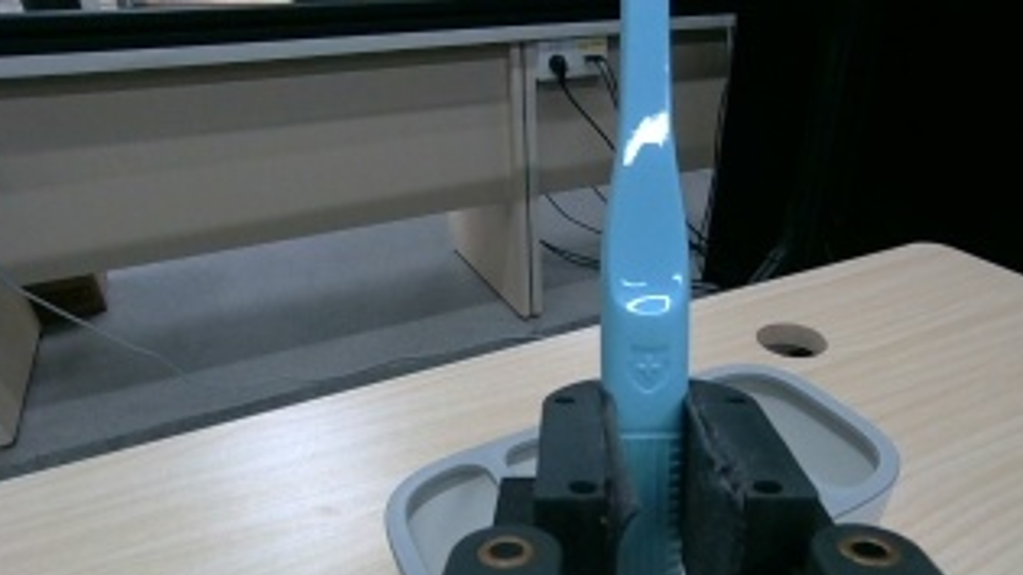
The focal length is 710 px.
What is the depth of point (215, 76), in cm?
128.6
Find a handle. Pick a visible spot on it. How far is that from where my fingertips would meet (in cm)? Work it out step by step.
Where the fingertips would meet: at (648, 437), depth ≈ 11.4 cm
Handle: at (644, 391), depth ≈ 9.4 cm
Ahead = object depth - fingertip depth = 9.4 - 11.4 = -2.0 cm
Right of the fingertips ≈ -0.2 cm
Down from the fingertips ≈ -0.7 cm
Distance = √(ahead² + right² + down²) = √((-2.0)² + (-0.2)² + (-0.7)²) = 2.1 cm
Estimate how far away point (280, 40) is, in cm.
124.3
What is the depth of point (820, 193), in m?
1.482
